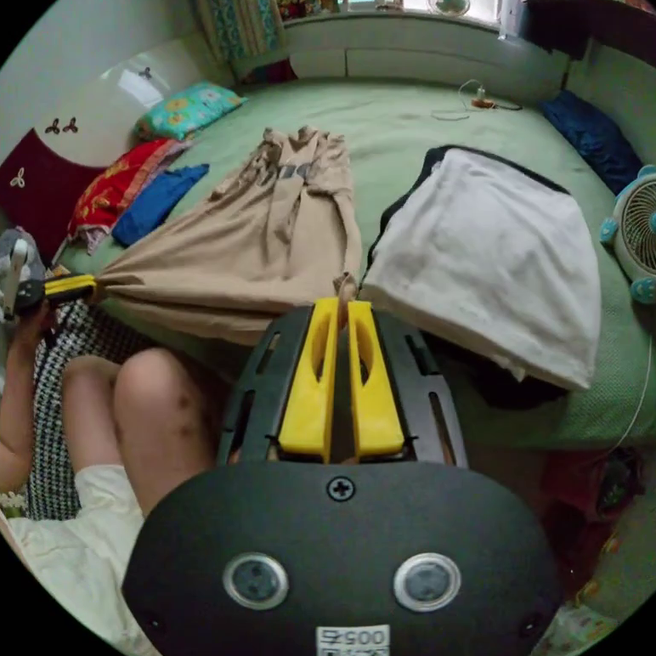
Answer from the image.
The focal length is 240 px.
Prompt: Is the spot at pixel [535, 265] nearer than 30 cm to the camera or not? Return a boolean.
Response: true

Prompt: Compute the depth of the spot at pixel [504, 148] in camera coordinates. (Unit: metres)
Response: Approximately 0.404 m.

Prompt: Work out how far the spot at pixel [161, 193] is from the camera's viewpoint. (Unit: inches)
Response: Somewhere near 19.8 in.

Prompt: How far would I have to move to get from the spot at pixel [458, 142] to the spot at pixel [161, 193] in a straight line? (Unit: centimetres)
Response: My estimate is 81.3 cm.

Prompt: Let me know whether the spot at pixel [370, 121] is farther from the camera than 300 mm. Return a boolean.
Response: true

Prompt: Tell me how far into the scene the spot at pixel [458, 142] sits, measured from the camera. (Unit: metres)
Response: I'd estimate 0.424 m.

